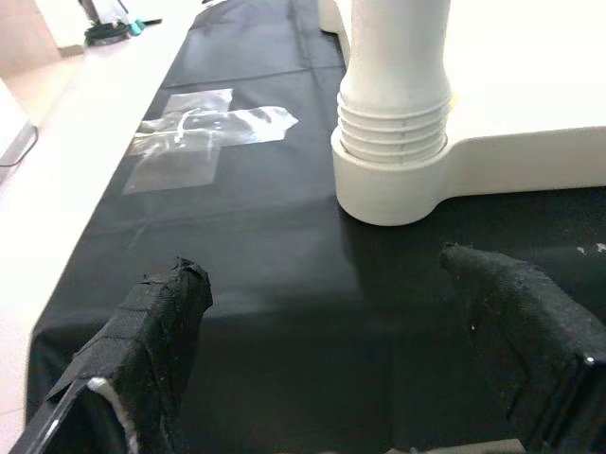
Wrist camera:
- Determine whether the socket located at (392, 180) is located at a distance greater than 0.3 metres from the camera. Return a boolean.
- False
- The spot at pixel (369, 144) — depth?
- Close to 0.151 metres.
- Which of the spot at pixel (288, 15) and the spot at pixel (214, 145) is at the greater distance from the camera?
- The spot at pixel (288, 15), it's more distant.
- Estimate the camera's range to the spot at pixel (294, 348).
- Estimated at 0.146 metres.
